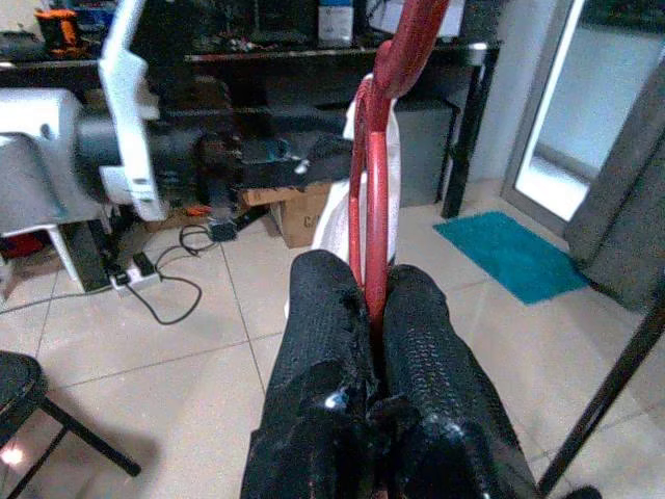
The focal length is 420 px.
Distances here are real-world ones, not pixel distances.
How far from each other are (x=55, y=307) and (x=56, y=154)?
126.1 centimetres

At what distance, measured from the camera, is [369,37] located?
1.23 meters

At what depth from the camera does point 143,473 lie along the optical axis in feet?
2.81

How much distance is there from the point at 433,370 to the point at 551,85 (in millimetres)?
1768

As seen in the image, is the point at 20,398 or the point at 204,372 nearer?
the point at 20,398

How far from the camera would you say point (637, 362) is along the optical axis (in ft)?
1.79

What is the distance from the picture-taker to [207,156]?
190 millimetres

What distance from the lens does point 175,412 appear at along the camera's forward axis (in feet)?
3.11

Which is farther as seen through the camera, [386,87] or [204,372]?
[204,372]

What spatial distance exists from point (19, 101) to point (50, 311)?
1.26 meters

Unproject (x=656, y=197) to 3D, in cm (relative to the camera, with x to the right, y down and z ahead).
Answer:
(80.5, -12.1, 104.3)

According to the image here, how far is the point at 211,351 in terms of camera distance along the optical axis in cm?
107.0

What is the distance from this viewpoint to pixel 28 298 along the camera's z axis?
1.24 m

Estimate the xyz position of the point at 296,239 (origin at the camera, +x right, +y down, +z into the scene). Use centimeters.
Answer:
(-12.5, -1.9, 141.3)

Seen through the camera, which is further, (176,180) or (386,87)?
(176,180)

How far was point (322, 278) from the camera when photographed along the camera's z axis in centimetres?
8.1

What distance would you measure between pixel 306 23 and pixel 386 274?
4.091 ft
